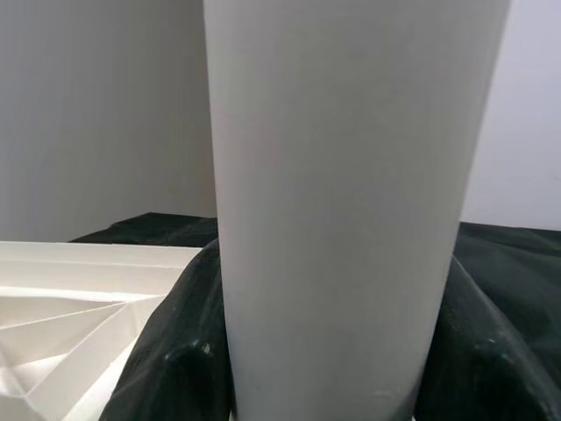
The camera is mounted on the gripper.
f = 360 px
Question: How far away does pixel (279, 247) sit from the point where this was shot (cm)?
Answer: 5.3 centimeters

Question: i need the depth for pixel (254, 337)
Measure in cm.
Answer: 5.7 centimeters

Question: How far apart, point to point, are pixel (454, 322) and pixel (226, 189) (cm)?
Answer: 4.2 centimeters

Question: Distance from camera: which is greater, pixel (527, 235) or pixel (176, 314)?
Answer: Pixel (527, 235)

Question: I want to know how far pixel (226, 189) is from the camera. Measure in cm.
Answer: 5.7 centimeters

